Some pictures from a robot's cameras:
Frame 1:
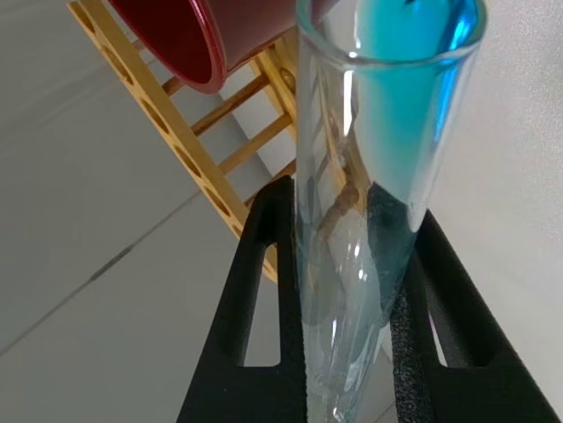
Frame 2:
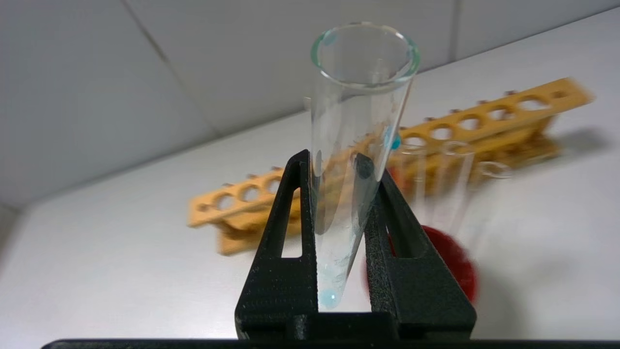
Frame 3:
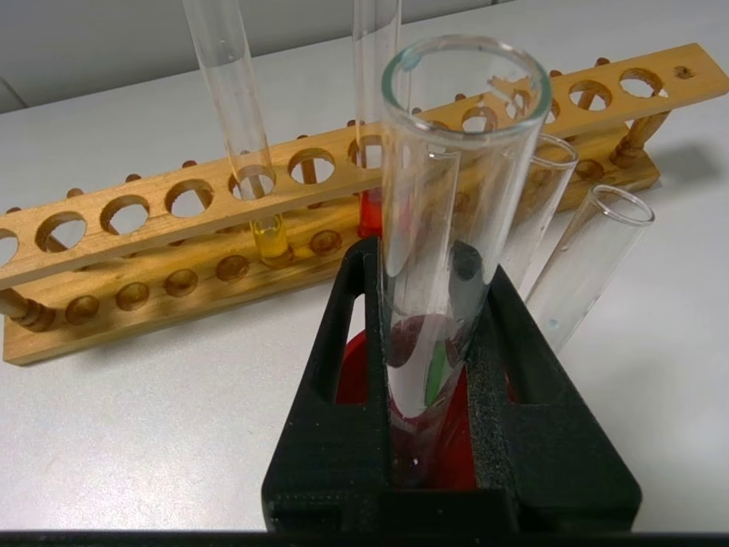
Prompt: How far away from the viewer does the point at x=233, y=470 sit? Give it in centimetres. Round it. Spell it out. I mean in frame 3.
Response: twenty-six centimetres

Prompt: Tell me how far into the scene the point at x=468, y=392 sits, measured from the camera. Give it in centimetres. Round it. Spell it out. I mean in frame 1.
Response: seven centimetres

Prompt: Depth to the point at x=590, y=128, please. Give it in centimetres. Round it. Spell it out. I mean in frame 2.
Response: thirty-seven centimetres

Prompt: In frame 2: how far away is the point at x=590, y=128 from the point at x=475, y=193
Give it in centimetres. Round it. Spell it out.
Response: sixteen centimetres

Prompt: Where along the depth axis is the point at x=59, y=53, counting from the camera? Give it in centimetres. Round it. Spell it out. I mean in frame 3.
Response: thirty-seven centimetres

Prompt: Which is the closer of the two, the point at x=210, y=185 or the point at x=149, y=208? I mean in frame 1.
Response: the point at x=210, y=185

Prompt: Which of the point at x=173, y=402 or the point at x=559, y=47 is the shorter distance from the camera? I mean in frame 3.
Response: the point at x=173, y=402

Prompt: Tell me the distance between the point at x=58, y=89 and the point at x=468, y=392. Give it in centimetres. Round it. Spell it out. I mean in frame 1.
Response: forty-five centimetres

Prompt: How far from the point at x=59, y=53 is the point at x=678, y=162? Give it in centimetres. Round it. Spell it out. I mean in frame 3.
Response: forty-six centimetres

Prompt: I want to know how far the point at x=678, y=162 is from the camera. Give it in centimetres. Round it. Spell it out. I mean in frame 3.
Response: thirty-four centimetres

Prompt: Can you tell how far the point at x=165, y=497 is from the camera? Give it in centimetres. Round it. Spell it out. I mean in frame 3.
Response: twenty-five centimetres

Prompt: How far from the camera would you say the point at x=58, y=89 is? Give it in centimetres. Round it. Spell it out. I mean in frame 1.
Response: forty-five centimetres

